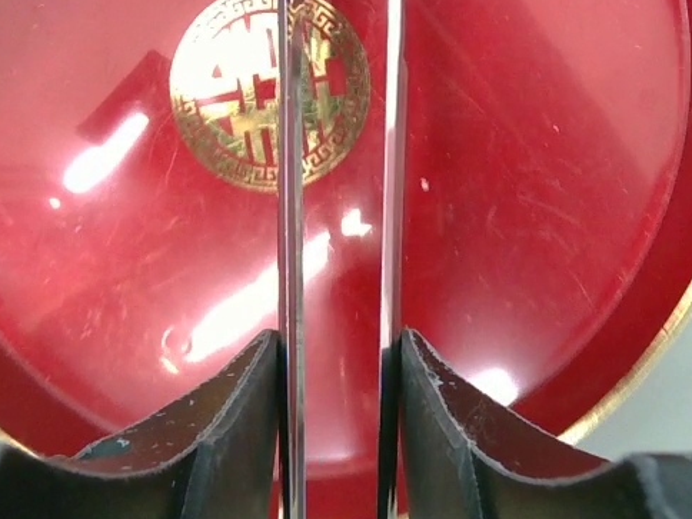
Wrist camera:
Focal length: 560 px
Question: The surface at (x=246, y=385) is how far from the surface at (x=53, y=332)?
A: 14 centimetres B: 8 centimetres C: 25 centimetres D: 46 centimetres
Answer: A

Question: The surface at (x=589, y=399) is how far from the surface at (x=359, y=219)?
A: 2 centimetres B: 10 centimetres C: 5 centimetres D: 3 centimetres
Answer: B

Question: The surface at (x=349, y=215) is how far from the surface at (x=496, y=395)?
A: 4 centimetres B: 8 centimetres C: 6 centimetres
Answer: B

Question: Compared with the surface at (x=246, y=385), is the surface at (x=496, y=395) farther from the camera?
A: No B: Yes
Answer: B

